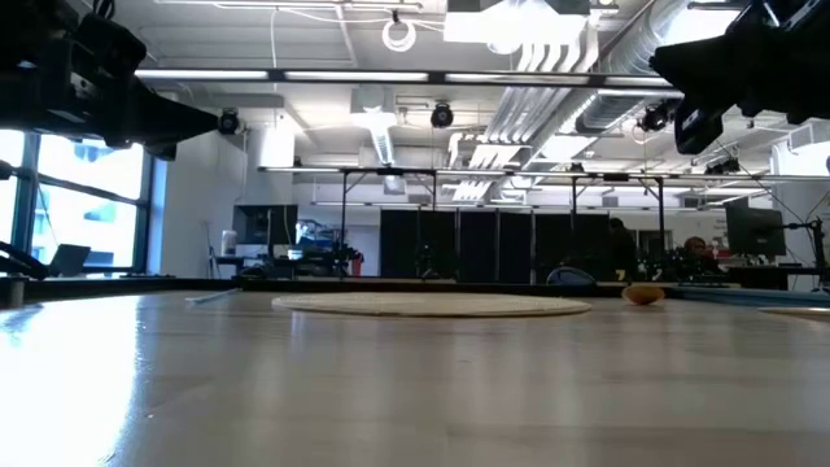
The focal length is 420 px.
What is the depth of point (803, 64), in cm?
35.1
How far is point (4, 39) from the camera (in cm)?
37.3
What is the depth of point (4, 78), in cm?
37.1
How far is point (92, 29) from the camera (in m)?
0.380
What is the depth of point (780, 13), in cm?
37.6
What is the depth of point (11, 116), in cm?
37.6
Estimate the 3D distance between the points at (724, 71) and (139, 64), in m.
0.558
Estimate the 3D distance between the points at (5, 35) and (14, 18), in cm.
1.8
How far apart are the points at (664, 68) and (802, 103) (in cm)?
11.6
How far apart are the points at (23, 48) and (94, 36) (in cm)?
6.6
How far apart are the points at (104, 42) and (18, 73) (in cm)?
7.9
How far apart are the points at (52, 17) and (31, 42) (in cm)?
3.3
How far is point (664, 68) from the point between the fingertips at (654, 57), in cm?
1.3
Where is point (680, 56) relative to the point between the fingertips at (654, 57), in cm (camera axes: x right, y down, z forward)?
1.5, 0.4, -1.3
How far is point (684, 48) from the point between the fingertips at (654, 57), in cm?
2.3
